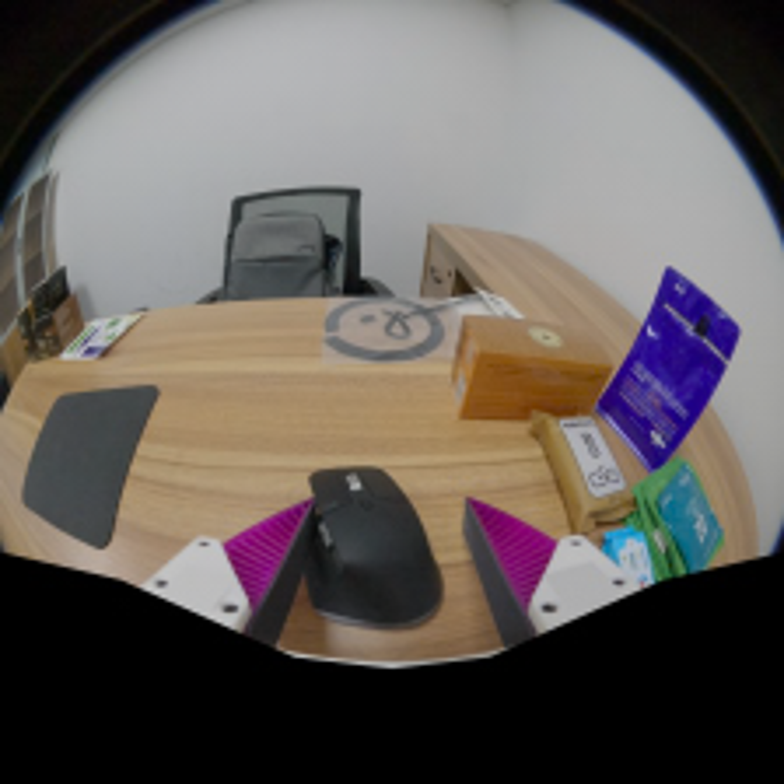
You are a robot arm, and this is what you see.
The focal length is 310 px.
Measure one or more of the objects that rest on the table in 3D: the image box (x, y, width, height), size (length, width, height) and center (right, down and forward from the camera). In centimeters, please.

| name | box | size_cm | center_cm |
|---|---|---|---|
| black computer mouse | [304, 466, 137, 160] | [9.8, 7.4, 5.1] | [-1.3, 9.2, 16.2] |
| brown paper package | [532, 410, 105, 126] | [13.3, 6.4, 3.1] | [14.7, 7.5, 21.5] |

